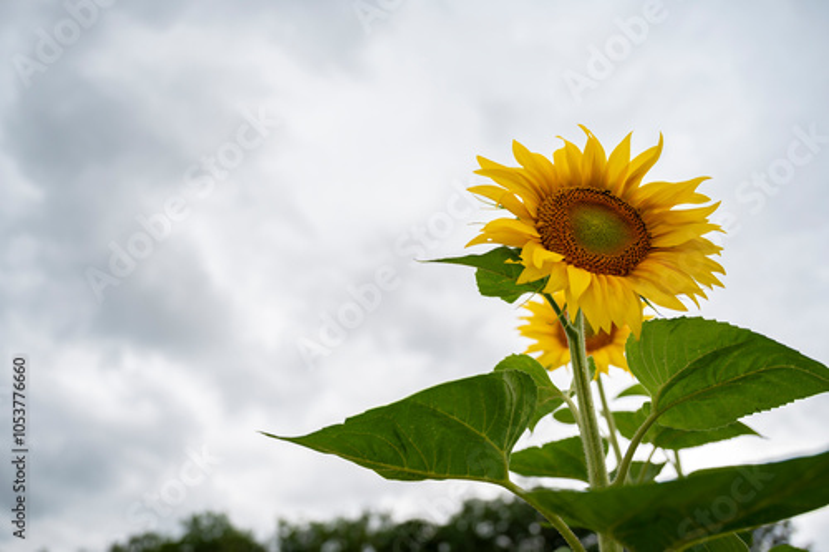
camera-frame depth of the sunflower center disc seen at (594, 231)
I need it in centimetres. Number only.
70.0

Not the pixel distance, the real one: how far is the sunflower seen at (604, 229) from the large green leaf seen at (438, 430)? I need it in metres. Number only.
0.229

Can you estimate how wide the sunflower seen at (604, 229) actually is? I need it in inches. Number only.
8.4

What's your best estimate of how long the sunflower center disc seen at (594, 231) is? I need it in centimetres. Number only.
9.5

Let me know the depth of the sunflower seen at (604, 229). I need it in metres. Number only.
0.709

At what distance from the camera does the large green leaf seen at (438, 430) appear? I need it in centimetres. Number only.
59.9

